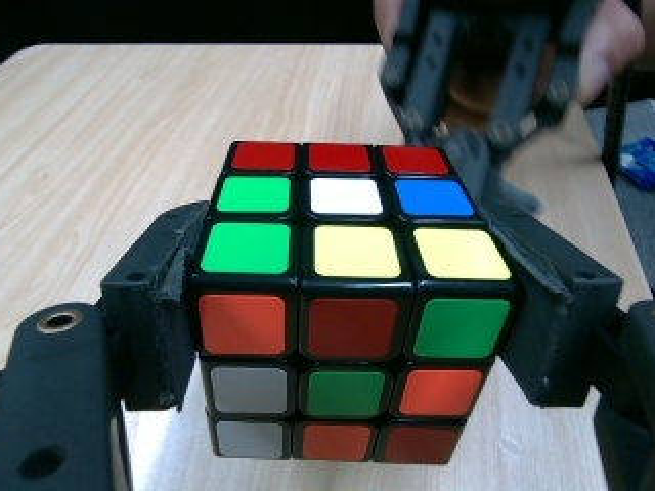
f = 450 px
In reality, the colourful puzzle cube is 0.058 meters wide.
